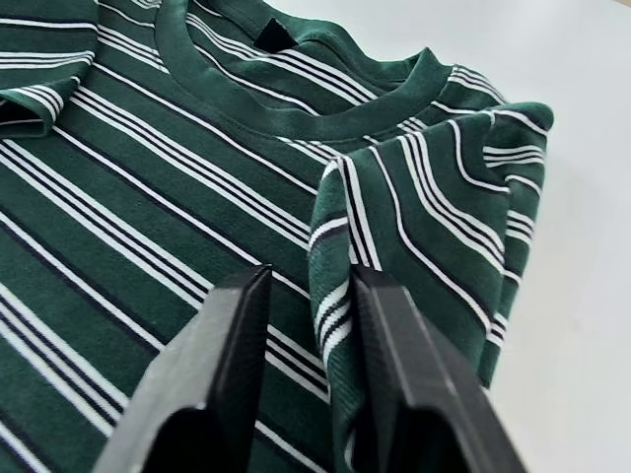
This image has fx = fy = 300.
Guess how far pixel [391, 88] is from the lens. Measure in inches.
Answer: 6 in
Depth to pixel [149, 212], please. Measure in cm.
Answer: 12 cm
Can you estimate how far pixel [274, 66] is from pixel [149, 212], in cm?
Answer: 10 cm
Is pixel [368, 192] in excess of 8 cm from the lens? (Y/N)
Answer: Y
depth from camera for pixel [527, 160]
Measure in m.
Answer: 0.13 m
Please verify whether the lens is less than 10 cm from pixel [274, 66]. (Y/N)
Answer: N
